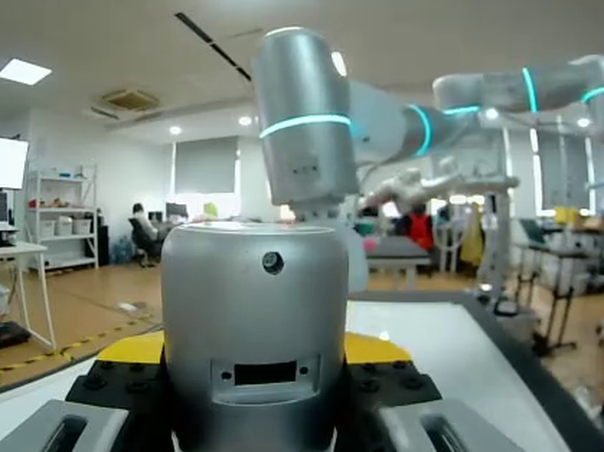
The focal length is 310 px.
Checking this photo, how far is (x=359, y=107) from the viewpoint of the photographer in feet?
1.133

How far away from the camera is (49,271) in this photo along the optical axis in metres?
3.323

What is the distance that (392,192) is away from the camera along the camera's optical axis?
5.822 feet

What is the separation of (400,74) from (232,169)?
10.591 ft

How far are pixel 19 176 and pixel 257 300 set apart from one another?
7.907 ft

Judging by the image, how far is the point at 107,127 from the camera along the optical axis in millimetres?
4465

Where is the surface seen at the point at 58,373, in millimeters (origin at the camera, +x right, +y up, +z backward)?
(-308, -207, -271)

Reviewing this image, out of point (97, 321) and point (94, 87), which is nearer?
point (97, 321)

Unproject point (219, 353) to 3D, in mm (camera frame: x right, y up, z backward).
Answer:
(-19, -31, -66)

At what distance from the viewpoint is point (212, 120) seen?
457.0 cm

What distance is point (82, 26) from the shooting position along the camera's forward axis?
1730mm

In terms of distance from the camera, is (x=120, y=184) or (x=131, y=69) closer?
(x=131, y=69)

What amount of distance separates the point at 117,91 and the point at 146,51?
3.987 feet

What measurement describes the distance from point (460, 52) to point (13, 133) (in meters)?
6.457

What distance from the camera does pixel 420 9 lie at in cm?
196.6

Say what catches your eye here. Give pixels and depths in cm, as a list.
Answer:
- probe (257, 353): 6.7 cm

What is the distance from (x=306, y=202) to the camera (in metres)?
0.300
